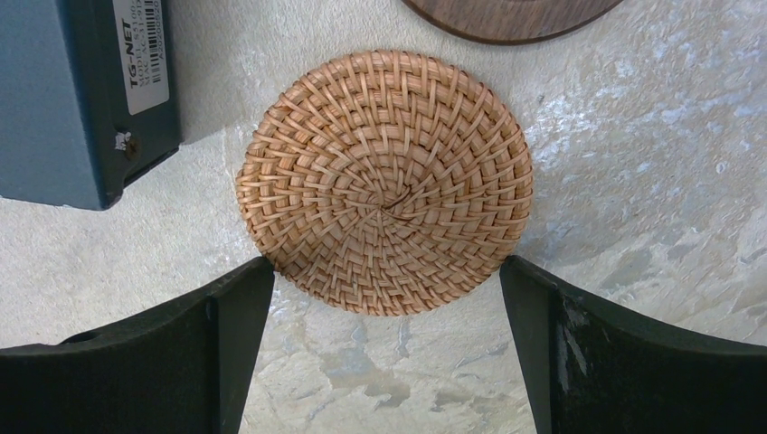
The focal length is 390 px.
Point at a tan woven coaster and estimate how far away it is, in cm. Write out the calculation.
Pixel: (384, 180)
Edge pixels: (263, 121), (513, 246)
Span in pixels = √((513 - 263)² + (246 - 121)²) = 280 px
Real span ≈ 9.4 cm
Distance = focal length × real span / span in pixels = 390 × 9.4 / 280 = 13.1 cm
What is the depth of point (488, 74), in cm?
11.8
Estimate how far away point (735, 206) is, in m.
0.139
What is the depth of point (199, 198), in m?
0.140
